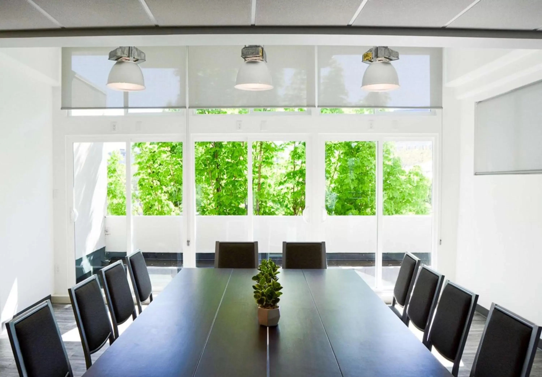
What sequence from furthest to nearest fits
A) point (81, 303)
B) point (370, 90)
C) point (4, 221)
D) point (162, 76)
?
point (162, 76)
point (4, 221)
point (370, 90)
point (81, 303)

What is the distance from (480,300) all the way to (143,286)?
12.8ft

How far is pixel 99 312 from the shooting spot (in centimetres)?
268

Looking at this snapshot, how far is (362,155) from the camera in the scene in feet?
18.7

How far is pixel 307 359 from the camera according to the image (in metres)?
2.00

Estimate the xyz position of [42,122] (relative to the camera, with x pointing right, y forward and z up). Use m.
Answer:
(-2.88, 5.41, 0.84)

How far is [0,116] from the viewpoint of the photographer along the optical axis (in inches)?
180

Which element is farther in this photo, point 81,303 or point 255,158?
point 255,158

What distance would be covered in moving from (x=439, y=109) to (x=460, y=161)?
0.74 m

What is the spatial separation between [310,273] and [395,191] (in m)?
2.34

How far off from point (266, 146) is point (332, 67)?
1.33m

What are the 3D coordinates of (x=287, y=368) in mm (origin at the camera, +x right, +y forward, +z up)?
(72, 1896, -798)

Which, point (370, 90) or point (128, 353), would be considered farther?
point (370, 90)

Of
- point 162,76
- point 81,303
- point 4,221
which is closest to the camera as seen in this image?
point 81,303

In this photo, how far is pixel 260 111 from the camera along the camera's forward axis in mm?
5621

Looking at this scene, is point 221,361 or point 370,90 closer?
point 221,361

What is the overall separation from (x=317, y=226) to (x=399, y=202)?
1.15 metres

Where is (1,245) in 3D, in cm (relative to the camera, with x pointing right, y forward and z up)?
(-288, 459, -61)

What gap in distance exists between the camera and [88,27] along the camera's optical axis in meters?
2.79

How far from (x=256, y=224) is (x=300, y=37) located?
10.5ft

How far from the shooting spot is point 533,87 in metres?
4.21

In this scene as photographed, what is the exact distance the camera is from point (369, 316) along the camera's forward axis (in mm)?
2619

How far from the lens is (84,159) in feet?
19.1
